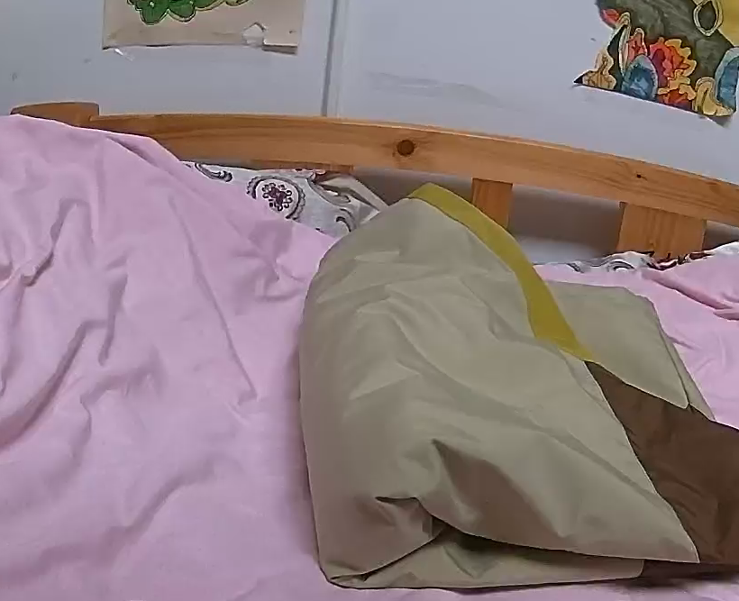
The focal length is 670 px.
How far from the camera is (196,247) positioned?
21.02 inches

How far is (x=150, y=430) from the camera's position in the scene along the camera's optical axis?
15.10 inches

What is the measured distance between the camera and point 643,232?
0.812 m

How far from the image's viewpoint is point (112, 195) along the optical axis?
50.8cm

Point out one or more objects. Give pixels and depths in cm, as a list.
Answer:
- folded garment (506,421): 31.6 cm
- pink sheet (11,412): 31.1 cm
- wooden bed rail (461,159): 79.3 cm

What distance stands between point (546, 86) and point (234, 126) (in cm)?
38.7

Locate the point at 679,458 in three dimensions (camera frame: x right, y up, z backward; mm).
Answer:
(172, -81, -347)

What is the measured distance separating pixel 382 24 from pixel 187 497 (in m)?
0.667

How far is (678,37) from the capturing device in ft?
2.673

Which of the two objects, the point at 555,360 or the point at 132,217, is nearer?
the point at 555,360

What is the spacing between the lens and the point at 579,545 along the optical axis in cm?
29.6

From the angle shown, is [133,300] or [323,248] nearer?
[133,300]

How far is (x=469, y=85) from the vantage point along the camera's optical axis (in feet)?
2.748

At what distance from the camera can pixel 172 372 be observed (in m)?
0.455

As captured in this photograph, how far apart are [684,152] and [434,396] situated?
0.708 m

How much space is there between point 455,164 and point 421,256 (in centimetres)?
35.2

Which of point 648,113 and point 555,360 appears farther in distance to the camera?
point 648,113

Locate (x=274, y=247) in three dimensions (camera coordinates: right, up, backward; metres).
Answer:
(-0.084, 0.049, -0.611)
